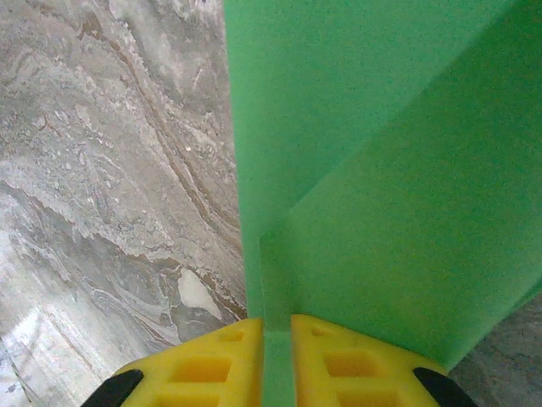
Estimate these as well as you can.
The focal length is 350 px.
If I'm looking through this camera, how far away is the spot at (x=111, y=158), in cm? It's roughly 12.4cm from the lens.
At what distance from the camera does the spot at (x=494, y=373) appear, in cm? 6.4cm.
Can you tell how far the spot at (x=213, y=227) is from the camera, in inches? 4.0in or so.
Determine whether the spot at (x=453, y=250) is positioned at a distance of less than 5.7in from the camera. Yes.
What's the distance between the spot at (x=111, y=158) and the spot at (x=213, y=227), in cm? ~5.1cm
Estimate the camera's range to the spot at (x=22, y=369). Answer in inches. It's 19.8in away.
